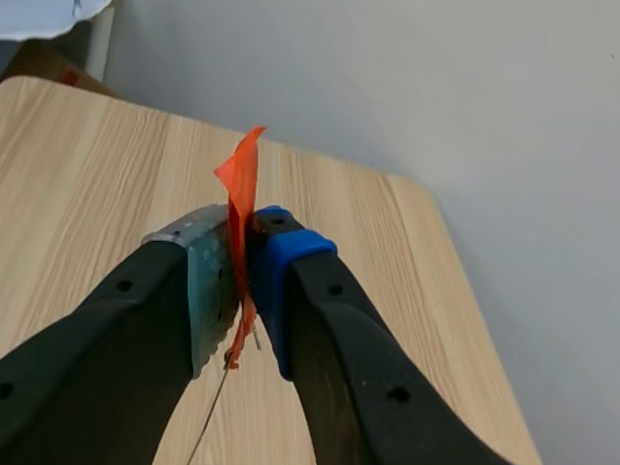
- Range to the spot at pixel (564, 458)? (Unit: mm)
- Approx. 906 mm.
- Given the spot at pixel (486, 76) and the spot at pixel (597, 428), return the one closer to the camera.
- The spot at pixel (486, 76).
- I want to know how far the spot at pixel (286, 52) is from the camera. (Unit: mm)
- Approx. 813 mm.
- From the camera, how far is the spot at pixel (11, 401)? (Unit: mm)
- Approx. 60 mm.
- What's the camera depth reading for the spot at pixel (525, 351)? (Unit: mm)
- Approx. 850 mm.
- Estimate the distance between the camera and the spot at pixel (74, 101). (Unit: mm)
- Approx. 646 mm.
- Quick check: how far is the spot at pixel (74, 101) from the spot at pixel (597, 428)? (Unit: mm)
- Approx. 902 mm.
